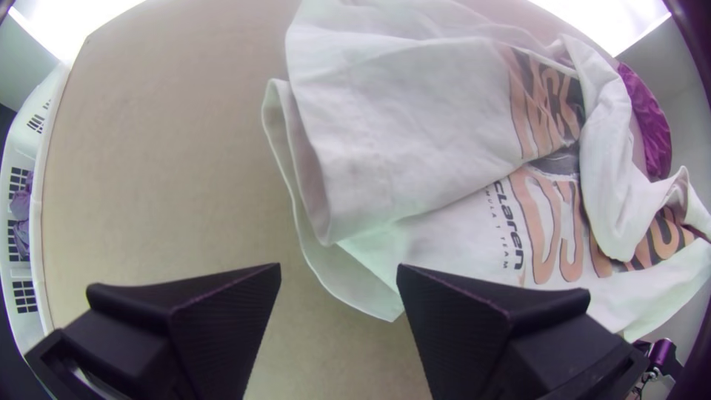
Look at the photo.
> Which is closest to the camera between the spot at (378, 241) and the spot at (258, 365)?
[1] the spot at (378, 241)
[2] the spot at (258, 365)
[1] the spot at (378, 241)
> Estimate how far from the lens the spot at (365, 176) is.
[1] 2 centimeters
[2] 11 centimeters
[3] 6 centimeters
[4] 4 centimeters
[2] 11 centimeters
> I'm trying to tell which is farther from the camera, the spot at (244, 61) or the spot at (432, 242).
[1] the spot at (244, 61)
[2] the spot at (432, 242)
[1] the spot at (244, 61)
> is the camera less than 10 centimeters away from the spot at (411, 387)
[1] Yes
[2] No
[2] No
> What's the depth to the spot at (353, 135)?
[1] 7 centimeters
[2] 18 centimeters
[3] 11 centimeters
[3] 11 centimeters
